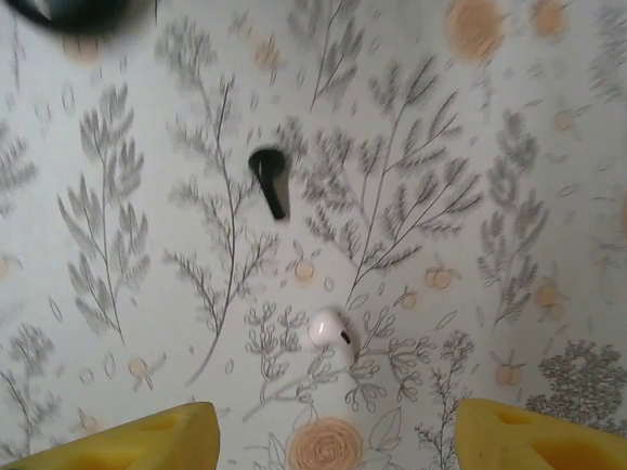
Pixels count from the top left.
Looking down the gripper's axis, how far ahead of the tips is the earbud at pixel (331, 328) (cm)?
10.3
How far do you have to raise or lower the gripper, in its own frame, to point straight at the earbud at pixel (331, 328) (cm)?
down: 4.6
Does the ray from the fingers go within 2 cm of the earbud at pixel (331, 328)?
no
